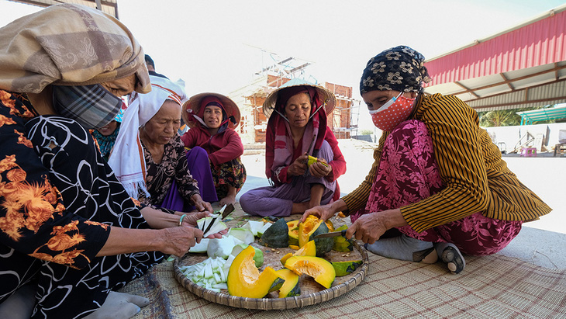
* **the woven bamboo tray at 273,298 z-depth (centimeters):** 103
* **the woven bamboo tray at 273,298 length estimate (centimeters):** 60
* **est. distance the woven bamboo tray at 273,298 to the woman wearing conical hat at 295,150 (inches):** 56
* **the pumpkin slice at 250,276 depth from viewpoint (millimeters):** 1102
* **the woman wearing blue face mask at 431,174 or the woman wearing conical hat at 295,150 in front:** woman wearing blue face mask
